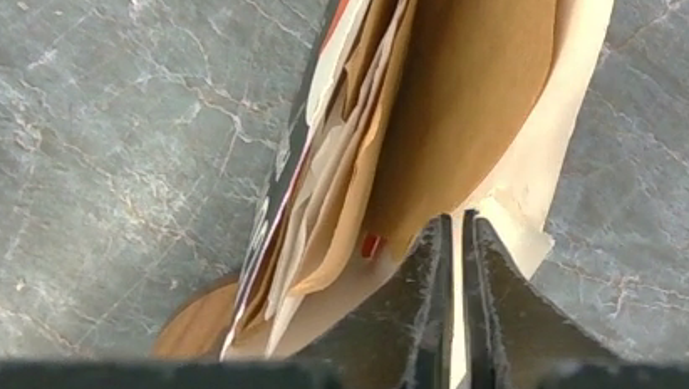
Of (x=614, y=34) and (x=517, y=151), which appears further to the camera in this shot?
(x=614, y=34)

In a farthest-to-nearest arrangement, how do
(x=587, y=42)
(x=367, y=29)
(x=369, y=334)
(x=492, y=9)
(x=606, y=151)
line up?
(x=606, y=151), (x=492, y=9), (x=367, y=29), (x=587, y=42), (x=369, y=334)

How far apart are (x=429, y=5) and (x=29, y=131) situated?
0.159 metres

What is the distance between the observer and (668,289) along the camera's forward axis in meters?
0.338

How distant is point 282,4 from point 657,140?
6.96 inches

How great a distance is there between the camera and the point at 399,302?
9.9cm

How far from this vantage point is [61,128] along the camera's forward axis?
29.7cm

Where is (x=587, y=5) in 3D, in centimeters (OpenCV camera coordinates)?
(5.9, -4.6, 16.6)

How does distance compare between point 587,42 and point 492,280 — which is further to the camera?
point 587,42

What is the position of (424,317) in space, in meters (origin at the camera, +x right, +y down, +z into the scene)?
(0.011, 0.016, 0.094)

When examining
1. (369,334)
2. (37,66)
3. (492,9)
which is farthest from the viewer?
(37,66)

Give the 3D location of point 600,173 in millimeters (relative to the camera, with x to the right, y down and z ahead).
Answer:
(117, -9, 318)

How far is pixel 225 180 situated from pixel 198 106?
32mm

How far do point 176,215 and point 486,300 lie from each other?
0.228 m

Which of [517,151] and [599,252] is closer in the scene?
[517,151]

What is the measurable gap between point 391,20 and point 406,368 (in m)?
0.140

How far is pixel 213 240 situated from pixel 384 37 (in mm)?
146

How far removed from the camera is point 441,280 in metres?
0.110

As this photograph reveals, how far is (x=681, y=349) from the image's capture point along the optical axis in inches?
13.71

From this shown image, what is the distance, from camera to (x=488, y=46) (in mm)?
218

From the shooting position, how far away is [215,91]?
0.296 meters

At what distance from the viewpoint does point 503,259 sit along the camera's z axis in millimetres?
116

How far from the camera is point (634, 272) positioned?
33.4 centimetres
